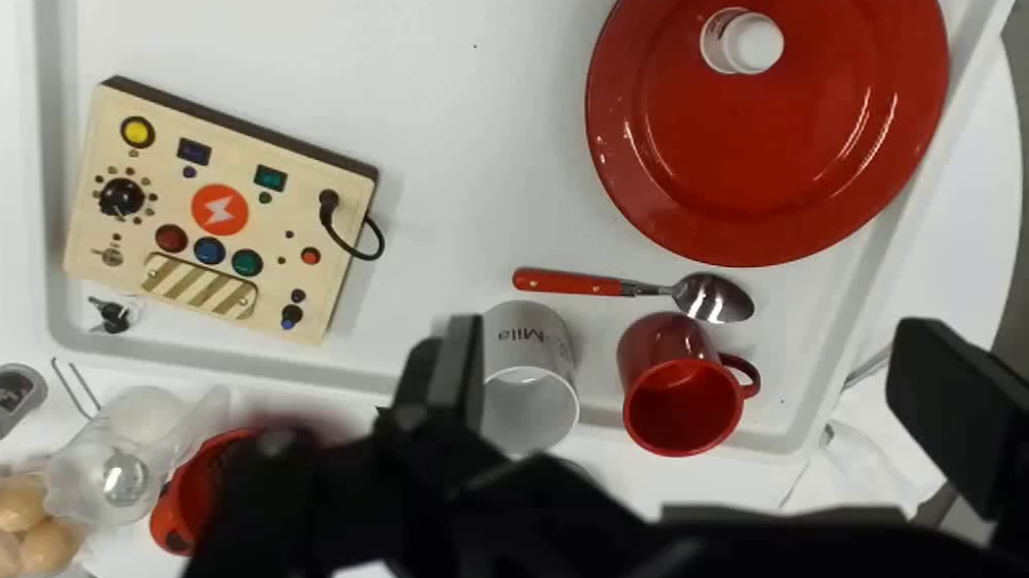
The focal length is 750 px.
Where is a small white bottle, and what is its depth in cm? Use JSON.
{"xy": [750, 44], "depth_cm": 46.8}
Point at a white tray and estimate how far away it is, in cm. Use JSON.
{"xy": [460, 93], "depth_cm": 53.8}
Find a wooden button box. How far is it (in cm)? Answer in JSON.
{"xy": [216, 215], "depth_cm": 54.3}
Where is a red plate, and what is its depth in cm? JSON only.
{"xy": [756, 163], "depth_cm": 57.1}
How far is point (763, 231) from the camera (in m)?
0.581
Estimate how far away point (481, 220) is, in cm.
58.0
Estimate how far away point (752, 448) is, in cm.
67.0
